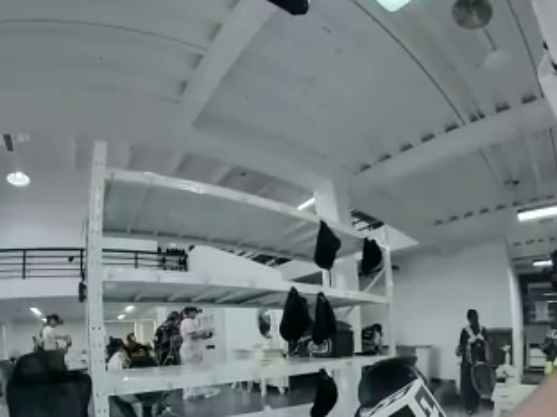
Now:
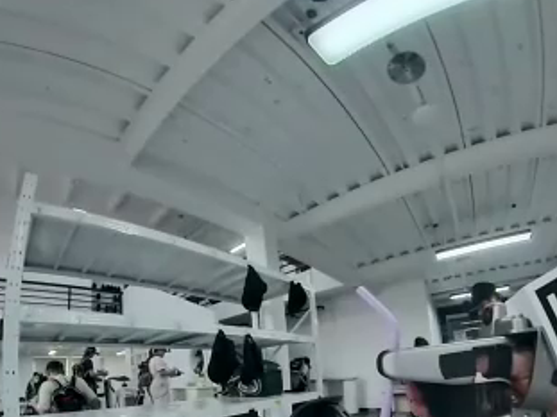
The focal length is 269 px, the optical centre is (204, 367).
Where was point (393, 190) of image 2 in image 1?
[469, 142]
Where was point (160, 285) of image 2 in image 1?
[229, 244]
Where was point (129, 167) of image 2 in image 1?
[190, 128]
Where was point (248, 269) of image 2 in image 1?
[320, 225]
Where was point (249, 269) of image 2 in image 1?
[322, 225]
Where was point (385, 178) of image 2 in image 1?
[461, 128]
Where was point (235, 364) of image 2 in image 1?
[308, 321]
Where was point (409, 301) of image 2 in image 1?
[488, 265]
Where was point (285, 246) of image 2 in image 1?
[357, 201]
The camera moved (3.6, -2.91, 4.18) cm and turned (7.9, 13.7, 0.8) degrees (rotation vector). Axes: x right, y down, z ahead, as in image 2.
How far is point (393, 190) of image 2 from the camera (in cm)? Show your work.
Match in image 1: (469, 142)
Lens distortion: too large to triangulate
Depth by eye ≈ 184.3 cm
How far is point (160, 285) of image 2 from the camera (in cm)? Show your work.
Match in image 1: (229, 244)
Lens distortion: too large to triangulate
Depth by eye ≈ 180.5 cm
